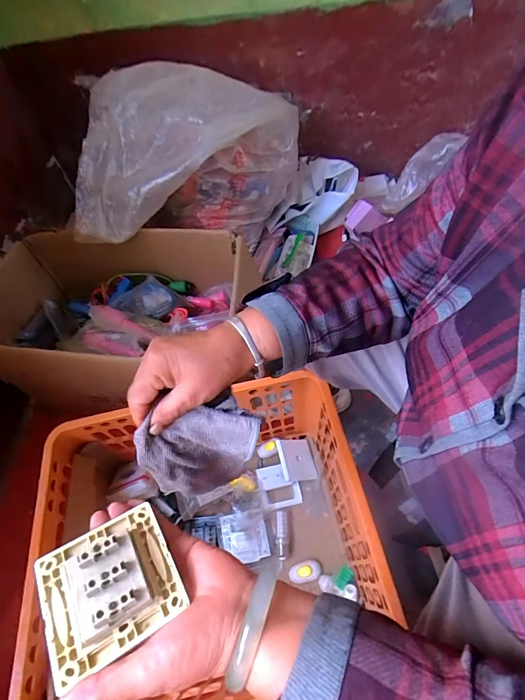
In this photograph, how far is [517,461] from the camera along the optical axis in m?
0.212

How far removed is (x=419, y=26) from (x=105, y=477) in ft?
4.285

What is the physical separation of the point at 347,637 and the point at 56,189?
145.0 cm

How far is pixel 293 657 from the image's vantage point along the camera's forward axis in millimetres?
221

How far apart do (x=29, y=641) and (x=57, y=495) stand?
0.177 meters

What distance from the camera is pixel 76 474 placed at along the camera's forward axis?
623 millimetres

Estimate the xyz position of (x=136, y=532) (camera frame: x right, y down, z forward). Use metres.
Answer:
(-0.100, 0.144, 0.280)

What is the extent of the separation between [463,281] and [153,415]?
278 mm

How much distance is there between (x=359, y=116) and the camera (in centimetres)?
107.2

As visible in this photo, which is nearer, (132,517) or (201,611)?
(201,611)

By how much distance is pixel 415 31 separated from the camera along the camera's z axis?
90.9cm

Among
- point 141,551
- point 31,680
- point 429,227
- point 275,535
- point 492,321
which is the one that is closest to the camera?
point 492,321

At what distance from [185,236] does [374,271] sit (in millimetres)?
594

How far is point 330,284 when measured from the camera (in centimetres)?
34.5

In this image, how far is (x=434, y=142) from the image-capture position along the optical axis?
3.312 ft

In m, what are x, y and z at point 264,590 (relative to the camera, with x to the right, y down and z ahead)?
(0.001, 0.172, 0.253)

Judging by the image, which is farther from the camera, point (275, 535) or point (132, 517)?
point (275, 535)

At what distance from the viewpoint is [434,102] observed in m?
1.024

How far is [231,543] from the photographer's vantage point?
68.4cm

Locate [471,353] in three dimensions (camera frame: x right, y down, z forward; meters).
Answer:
(0.144, 0.002, 0.244)

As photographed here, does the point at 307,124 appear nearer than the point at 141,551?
No

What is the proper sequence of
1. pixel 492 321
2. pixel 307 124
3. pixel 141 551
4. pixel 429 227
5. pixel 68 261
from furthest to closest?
pixel 307 124 → pixel 68 261 → pixel 429 227 → pixel 141 551 → pixel 492 321

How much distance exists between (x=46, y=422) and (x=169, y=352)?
3.010ft
